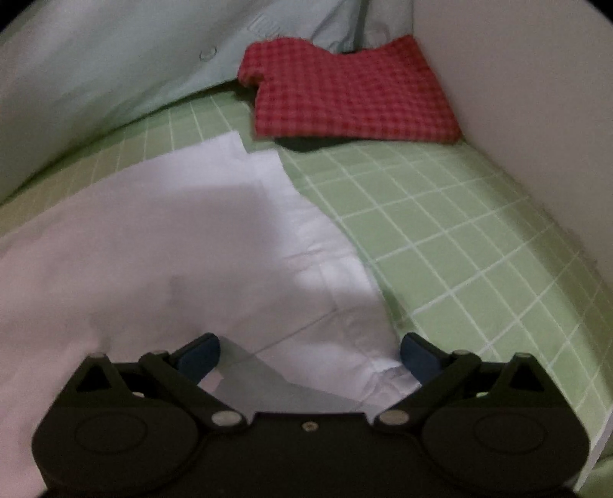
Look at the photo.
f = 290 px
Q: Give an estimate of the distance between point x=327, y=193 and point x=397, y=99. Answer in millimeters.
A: 170 mm
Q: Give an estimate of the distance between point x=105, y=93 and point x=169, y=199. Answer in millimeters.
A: 230 mm
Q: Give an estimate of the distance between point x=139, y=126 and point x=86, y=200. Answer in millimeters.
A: 182 mm
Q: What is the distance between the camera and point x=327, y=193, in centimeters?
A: 23.5 cm
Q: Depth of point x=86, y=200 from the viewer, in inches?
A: 8.7 in
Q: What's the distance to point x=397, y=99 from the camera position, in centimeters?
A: 28.5 cm
